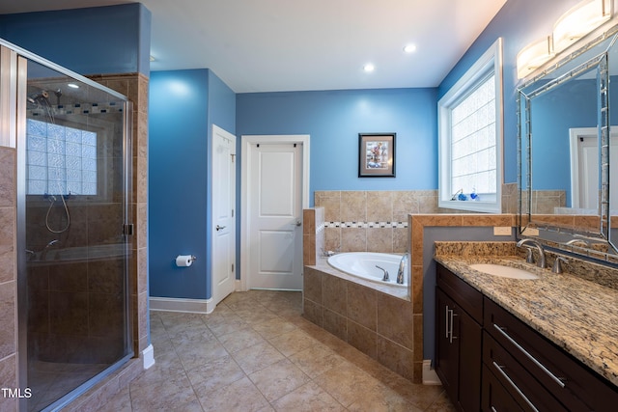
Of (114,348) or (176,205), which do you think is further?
(176,205)

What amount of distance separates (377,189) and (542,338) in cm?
254

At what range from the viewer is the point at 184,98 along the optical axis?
8.89ft

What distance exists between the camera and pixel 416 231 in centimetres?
167

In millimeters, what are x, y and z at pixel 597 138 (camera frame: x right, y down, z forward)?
(1252, -293, 1147)

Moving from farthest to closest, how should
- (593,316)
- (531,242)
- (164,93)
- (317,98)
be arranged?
(317,98) → (164,93) → (531,242) → (593,316)

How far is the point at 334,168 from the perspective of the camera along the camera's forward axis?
3.31 metres

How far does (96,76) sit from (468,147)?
319cm

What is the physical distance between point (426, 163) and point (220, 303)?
2.93 m

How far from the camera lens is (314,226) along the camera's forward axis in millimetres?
2580

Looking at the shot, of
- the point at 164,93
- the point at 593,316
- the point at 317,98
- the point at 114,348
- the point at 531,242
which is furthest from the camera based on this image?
the point at 317,98

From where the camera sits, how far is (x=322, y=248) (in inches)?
121

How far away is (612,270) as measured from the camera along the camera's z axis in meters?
1.08

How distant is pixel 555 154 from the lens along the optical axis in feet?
4.55

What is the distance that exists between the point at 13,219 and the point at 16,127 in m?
0.41

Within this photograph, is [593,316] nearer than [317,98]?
Yes

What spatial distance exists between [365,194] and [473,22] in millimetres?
1857

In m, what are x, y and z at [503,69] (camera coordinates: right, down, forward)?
(1.39, -0.97, 1.88)

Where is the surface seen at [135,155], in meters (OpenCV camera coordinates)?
(-1.18, -0.34, 1.80)

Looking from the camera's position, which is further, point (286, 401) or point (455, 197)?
point (455, 197)

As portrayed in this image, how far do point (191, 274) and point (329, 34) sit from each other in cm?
259

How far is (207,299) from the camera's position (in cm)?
273

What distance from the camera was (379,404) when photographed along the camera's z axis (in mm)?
1524
